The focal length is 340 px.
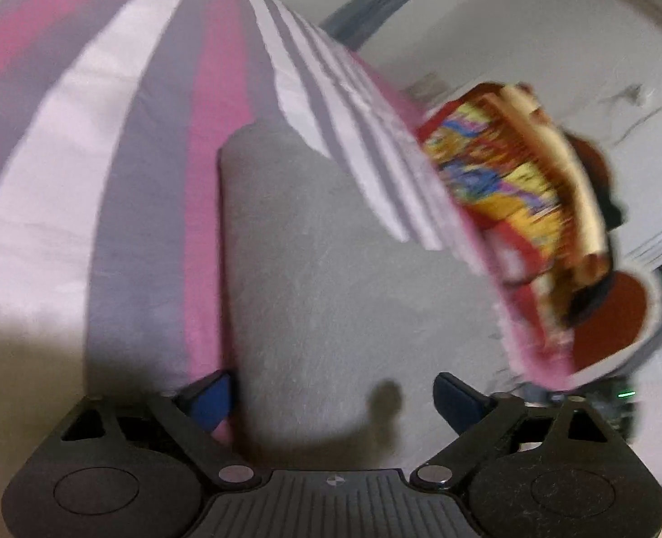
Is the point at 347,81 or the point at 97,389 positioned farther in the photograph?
the point at 347,81

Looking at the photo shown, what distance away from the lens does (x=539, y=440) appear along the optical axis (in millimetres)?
74

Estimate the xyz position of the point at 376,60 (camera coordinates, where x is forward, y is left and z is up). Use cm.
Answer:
(179.5, -26.8, 130.0)

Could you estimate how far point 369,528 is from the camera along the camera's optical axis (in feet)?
0.141

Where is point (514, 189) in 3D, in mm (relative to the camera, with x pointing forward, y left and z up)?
(741, -455, 207)

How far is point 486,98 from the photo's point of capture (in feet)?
2.772

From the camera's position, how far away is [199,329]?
0.138 meters

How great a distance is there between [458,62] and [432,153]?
1.104 m

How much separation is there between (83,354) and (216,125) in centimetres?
18.3

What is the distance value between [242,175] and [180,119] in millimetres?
74

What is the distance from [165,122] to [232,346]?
149 millimetres

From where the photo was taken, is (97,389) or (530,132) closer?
(97,389)

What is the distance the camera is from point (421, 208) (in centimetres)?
49.4

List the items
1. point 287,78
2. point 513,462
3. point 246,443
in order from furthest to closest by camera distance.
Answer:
point 287,78, point 246,443, point 513,462

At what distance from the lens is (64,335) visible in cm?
9.1

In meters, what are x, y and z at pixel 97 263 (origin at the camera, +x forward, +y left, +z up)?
(0.115, 0.096, 0.004)

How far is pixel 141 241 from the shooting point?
13.6cm

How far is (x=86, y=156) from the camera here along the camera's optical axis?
0.130 meters

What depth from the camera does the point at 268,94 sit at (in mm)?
312

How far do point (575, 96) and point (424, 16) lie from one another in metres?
1.042

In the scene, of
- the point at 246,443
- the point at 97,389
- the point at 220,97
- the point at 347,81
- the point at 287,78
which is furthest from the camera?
the point at 347,81

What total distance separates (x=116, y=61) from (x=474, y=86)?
1.712 meters

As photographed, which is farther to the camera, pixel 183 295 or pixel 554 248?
pixel 554 248
